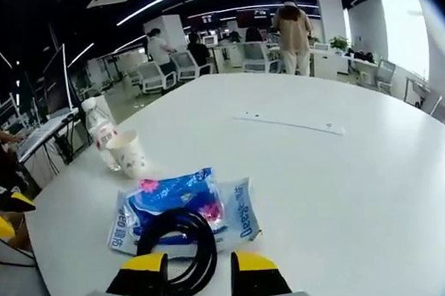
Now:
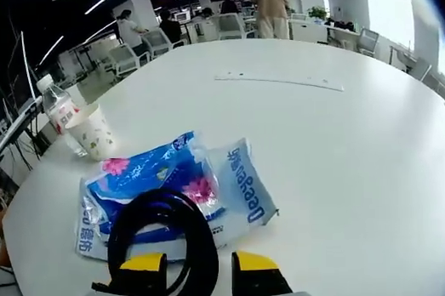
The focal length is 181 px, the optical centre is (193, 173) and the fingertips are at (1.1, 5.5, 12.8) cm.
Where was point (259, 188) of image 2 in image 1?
[251, 215]
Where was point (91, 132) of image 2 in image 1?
[128, 155]
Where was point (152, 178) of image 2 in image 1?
[177, 199]
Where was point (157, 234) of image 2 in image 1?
[176, 239]
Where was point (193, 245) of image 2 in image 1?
[201, 249]
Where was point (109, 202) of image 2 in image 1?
[142, 212]
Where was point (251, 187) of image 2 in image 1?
[246, 214]
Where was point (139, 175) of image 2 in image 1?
[167, 195]
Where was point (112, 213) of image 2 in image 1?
[144, 220]
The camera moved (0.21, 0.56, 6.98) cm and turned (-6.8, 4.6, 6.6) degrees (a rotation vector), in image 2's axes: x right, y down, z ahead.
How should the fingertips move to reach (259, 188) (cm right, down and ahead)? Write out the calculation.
Match in image 1: (251, 215)
Lens distortion: too large to triangulate
Estimated depth: about 13.4 cm
Right of the camera: about 5.1 cm
Down from the camera: about 1.2 cm
From the fingertips = (right, down, depth) - fingertips = (5.1, 1.2, 13.4) - (1.1, 5.5, 12.8) = (4.0, -4.3, 0.6) cm
Would the fingertips close on that exact spot? no
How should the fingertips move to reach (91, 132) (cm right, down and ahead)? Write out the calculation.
Match in image 1: (128, 155)
Lens distortion: too large to triangulate
Estimated depth: about 22.6 cm
Right of the camera: about -14.8 cm
Down from the camera: about -5.9 cm
From the fingertips = (right, down, depth) - fingertips = (-14.8, -5.9, 22.6) - (1.1, 5.5, 12.8) = (-15.9, -11.4, 9.8) cm
Would the fingertips close on that exact spot? no
